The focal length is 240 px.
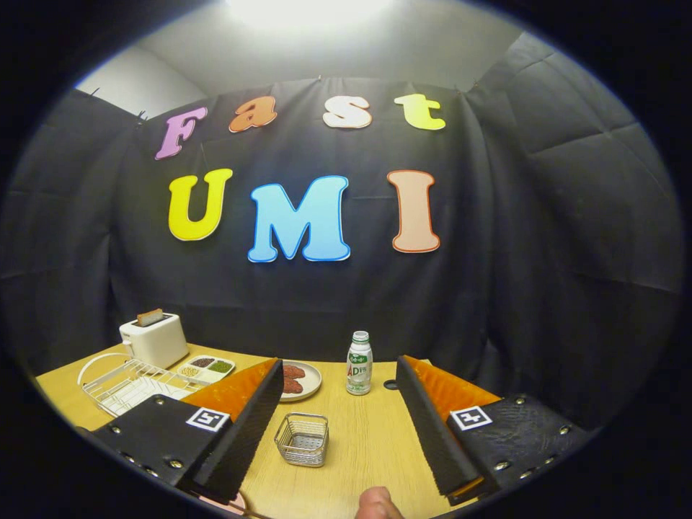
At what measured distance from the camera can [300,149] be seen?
716 mm

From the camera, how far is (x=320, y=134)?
713mm

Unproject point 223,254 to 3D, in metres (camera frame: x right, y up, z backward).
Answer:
(-0.412, 0.022, -0.724)

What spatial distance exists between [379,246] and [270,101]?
2.689 ft

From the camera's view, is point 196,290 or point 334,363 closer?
point 334,363

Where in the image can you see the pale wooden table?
(364, 447)

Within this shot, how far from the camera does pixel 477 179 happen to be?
2.198ft

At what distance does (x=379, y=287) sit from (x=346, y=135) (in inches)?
23.12

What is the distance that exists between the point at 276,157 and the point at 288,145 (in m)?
0.067

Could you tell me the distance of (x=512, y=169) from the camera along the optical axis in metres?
0.556

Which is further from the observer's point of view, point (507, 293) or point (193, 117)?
point (193, 117)

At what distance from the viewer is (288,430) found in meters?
0.274

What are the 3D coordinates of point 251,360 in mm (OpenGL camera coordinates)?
(-303, -366, -647)

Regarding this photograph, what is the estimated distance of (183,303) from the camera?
0.724 m

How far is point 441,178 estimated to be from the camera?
2.235 ft

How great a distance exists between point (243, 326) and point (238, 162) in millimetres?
666

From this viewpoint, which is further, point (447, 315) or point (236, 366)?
point (447, 315)

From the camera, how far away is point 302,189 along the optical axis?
70.9 cm
